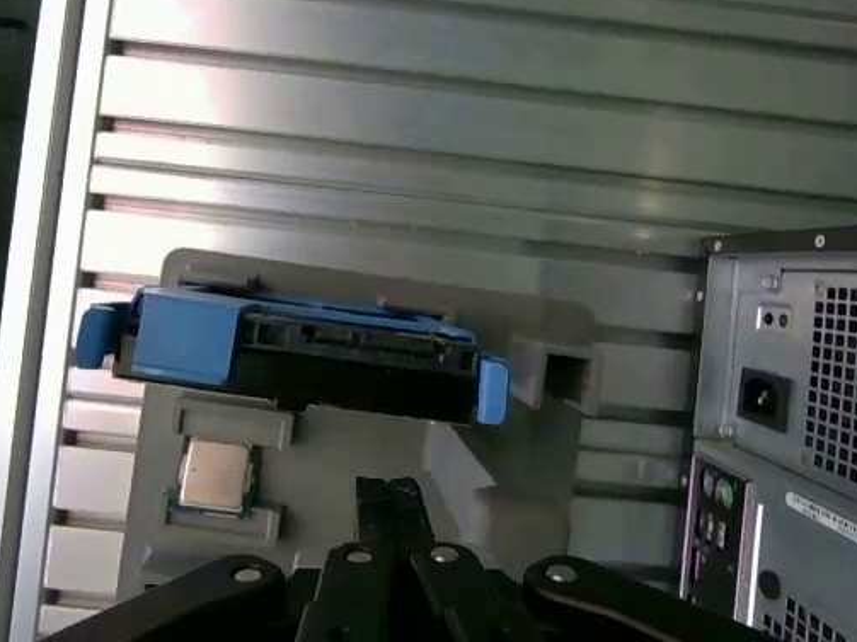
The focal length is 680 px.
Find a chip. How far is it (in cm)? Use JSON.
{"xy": [215, 472], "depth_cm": 31.9}
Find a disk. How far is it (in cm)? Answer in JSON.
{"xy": [300, 355], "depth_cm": 18.5}
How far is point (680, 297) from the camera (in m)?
0.345
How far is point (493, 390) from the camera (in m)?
0.177
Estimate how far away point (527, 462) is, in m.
0.334
